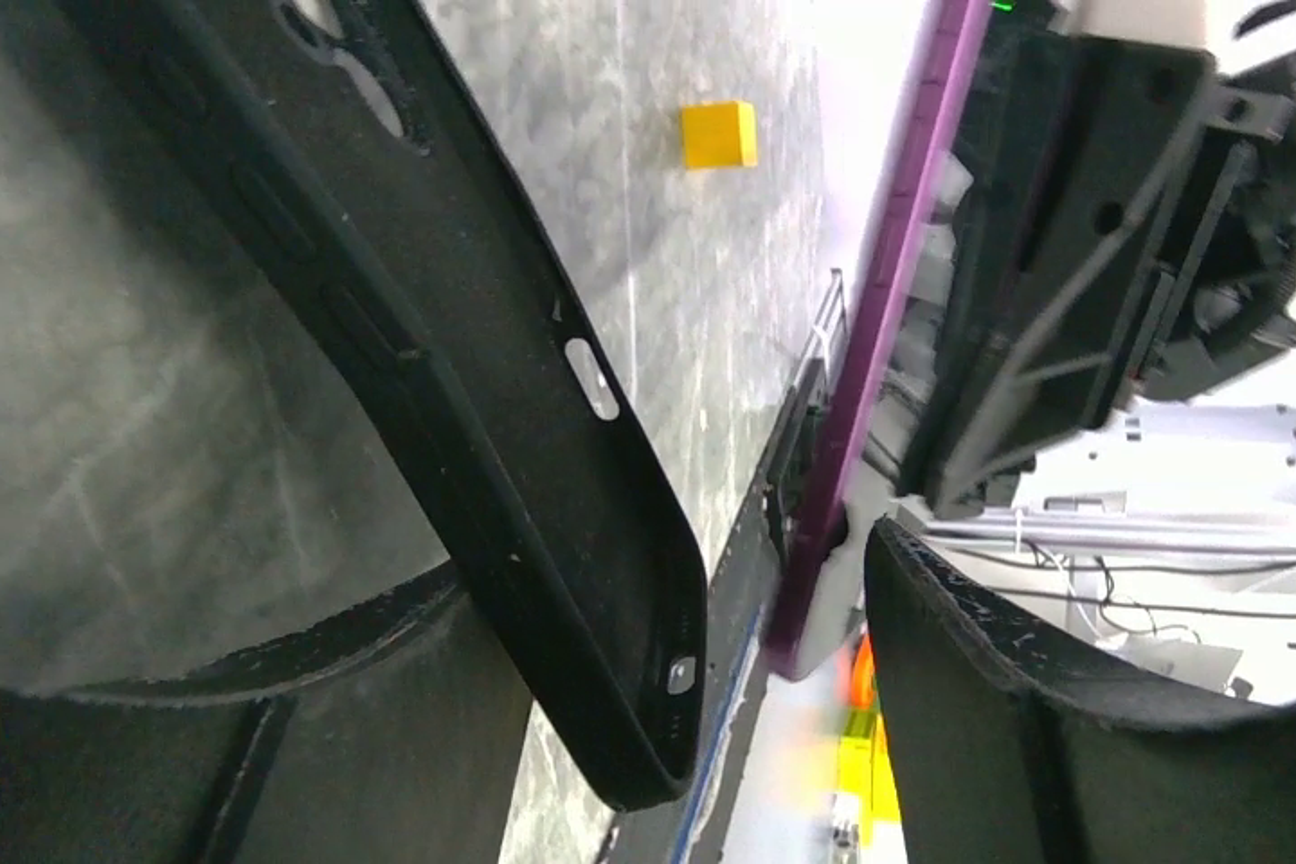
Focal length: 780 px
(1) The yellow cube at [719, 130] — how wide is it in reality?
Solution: 3.1 centimetres
